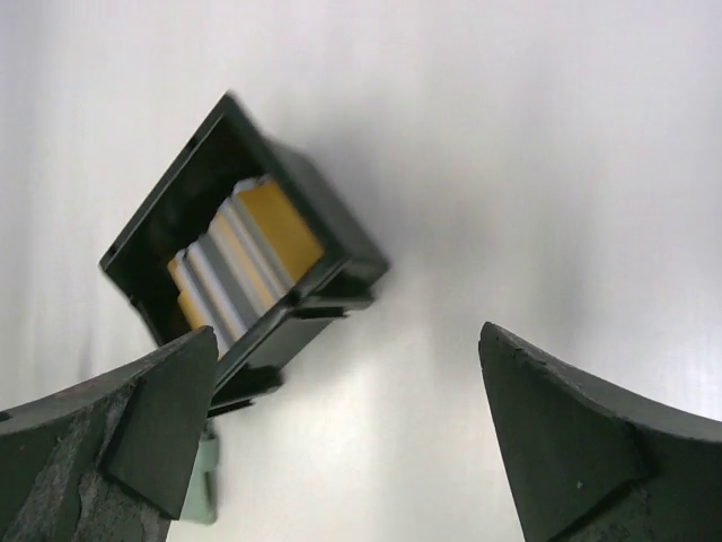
the point at (95,274) distance to camera = 411 mm
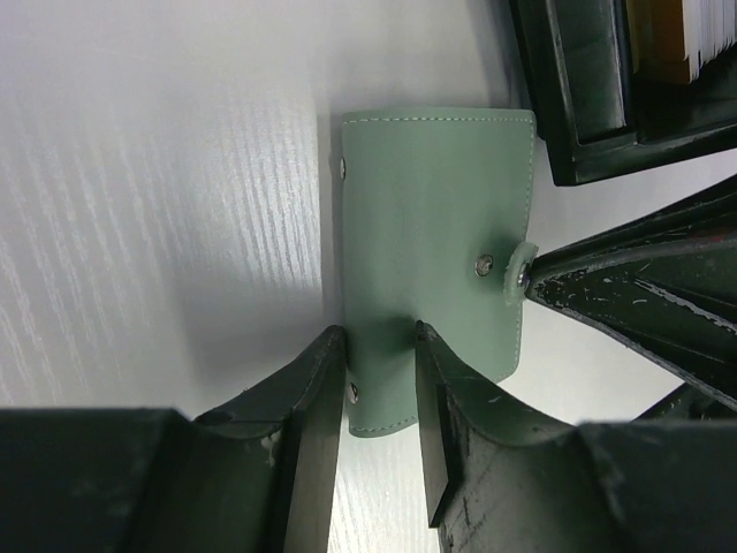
the point at (305,90) distance to camera = 132 mm
